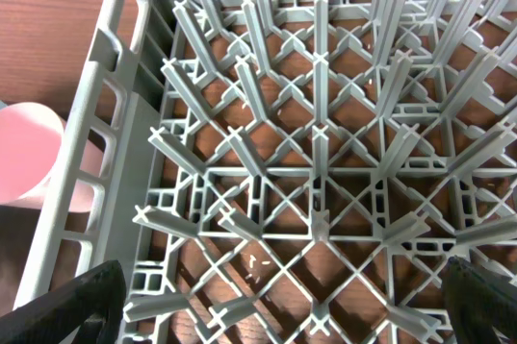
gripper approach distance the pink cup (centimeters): 14.2
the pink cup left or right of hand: left
